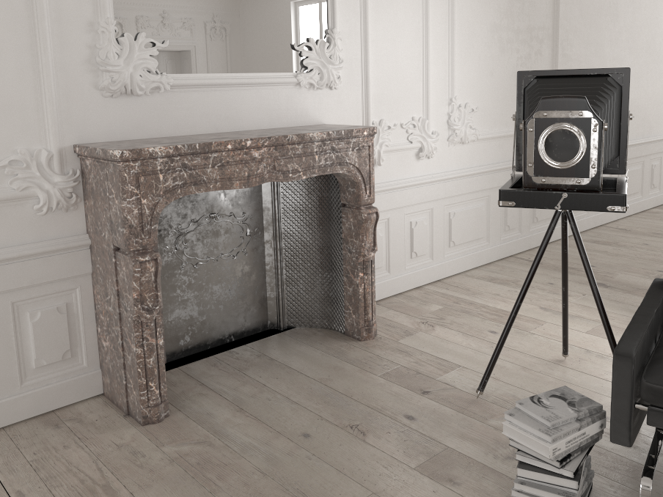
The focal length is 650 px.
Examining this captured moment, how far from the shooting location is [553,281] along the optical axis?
189 inches

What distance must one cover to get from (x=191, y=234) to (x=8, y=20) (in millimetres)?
1396

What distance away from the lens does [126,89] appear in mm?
3081

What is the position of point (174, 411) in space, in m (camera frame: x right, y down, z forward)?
(-0.73, 0.75, 3.11)

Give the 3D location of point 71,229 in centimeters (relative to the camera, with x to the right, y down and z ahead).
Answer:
(-122, -9, 305)

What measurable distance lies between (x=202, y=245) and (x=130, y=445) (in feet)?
3.88

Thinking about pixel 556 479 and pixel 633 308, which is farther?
pixel 633 308

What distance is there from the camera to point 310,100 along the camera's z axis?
12.6 feet

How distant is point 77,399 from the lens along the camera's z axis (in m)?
3.21

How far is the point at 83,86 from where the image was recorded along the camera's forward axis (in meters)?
2.96

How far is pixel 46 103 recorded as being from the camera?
2859 millimetres

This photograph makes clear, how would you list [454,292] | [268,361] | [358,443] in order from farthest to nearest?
[454,292] → [268,361] → [358,443]

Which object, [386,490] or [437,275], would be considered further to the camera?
[437,275]

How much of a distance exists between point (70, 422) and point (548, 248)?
4.18 m

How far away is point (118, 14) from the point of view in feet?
9.86

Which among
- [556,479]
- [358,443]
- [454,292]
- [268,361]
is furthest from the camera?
[454,292]

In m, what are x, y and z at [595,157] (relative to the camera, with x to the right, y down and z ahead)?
(1.08, -0.37, 2.61)

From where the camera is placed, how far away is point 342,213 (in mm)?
3748

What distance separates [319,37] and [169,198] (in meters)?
1.56

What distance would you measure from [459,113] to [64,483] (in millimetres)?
3493

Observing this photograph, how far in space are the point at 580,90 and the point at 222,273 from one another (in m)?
2.16

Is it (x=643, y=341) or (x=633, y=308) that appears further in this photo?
(x=633, y=308)

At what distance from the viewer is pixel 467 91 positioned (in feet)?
15.8
